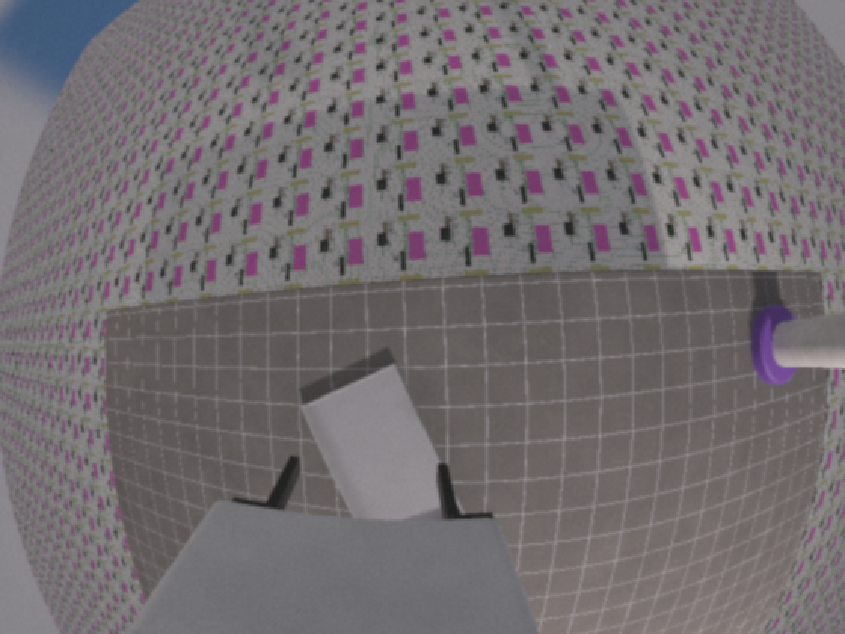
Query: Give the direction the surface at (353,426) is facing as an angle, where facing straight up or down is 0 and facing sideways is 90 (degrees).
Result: 0 degrees
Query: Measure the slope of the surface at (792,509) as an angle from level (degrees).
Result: 0 degrees
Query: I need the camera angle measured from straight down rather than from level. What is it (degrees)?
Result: 10 degrees
